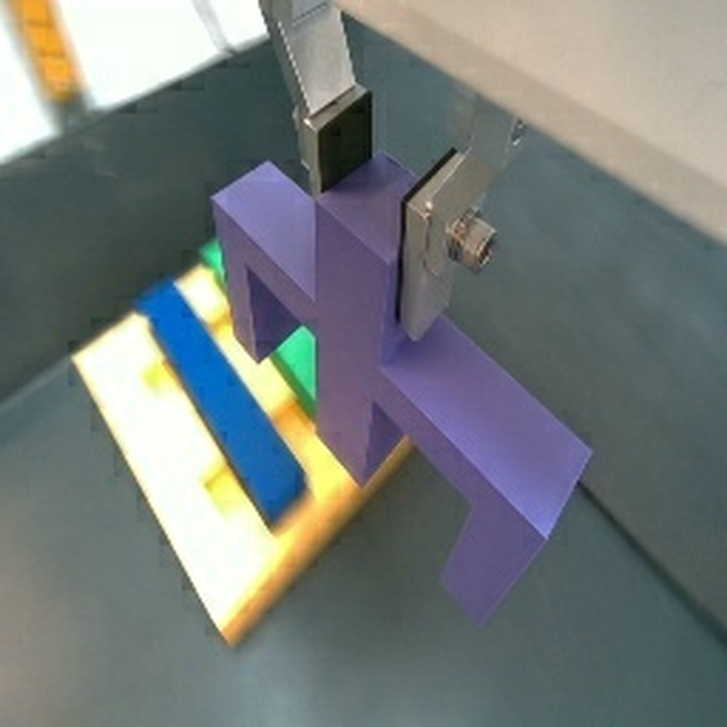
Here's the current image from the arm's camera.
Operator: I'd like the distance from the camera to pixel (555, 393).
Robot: 43.3 cm.
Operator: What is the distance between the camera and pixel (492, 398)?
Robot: 15.0 cm.
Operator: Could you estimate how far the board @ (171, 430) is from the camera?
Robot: 37.2 cm.
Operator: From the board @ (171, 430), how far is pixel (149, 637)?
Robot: 12.4 cm.
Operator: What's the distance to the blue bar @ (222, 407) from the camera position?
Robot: 35.3 cm.
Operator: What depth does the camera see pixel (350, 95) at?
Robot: 13.5 cm.
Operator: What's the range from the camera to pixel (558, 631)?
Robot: 36.9 cm.
